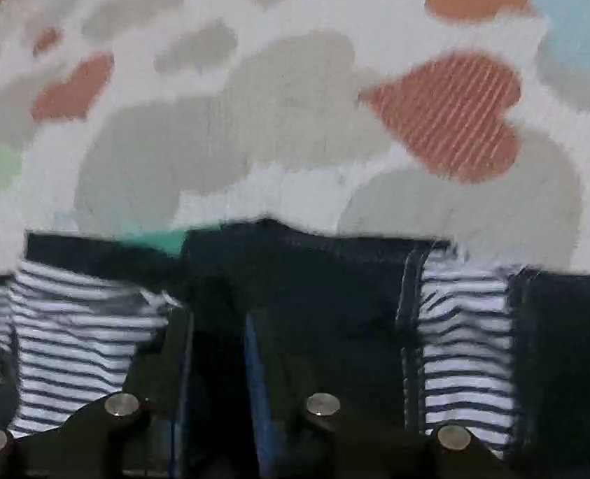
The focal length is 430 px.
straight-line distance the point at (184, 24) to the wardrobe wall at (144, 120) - not in this picture
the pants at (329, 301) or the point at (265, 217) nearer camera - the pants at (329, 301)
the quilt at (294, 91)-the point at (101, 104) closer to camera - the quilt at (294, 91)
